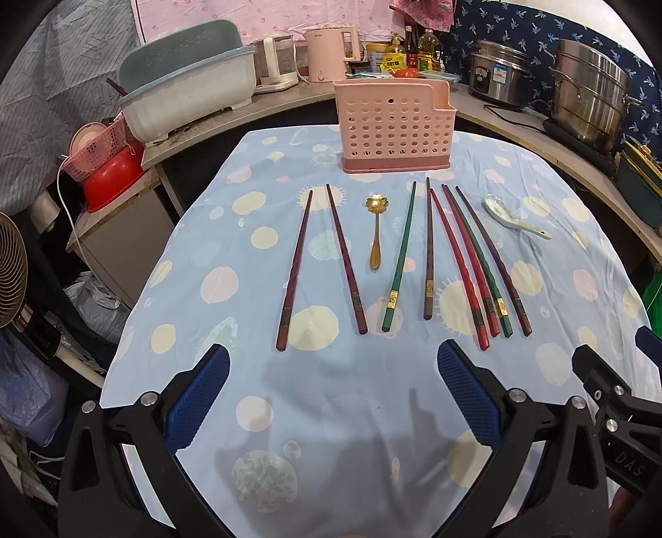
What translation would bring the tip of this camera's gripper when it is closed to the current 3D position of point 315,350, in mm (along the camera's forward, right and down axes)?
(71, -13, 32)

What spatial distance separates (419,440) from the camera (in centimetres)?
14.4

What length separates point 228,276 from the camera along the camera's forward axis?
0.860ft

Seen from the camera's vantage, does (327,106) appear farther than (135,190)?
Yes

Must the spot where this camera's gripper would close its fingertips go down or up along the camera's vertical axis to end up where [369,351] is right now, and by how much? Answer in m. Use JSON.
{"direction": "down", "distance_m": 0.033}

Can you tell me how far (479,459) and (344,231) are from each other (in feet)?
0.882

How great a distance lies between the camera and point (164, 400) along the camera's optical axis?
6.3 cm

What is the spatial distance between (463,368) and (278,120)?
697 millimetres

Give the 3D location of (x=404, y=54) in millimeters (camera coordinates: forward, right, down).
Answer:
(751, 307, -894)

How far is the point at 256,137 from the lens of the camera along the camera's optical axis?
20.21 inches

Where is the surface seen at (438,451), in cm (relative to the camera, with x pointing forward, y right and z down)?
(13.6, 7.7, 13.1)

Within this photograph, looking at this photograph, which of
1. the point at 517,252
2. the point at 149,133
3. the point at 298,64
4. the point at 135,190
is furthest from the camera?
the point at 298,64

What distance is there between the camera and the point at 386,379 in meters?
0.180

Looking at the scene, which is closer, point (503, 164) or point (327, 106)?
point (503, 164)

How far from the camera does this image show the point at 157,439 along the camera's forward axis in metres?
0.045

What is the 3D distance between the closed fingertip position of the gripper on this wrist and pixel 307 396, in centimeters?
7.9

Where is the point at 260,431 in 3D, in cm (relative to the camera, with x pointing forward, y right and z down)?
(15.7, -5.3, 12.2)

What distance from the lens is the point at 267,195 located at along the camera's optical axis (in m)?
0.360

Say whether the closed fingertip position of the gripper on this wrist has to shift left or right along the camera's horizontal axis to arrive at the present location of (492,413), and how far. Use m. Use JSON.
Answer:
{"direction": "right", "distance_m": 0.051}

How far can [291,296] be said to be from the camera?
23.8cm

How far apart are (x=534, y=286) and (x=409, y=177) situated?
24.0 cm

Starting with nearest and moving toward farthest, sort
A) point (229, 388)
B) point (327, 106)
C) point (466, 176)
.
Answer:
point (229, 388)
point (466, 176)
point (327, 106)

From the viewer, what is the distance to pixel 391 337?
204 mm

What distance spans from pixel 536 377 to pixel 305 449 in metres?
0.202

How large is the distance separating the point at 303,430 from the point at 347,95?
380 millimetres

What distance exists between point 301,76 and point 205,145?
56.3 centimetres

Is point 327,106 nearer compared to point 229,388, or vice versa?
point 229,388
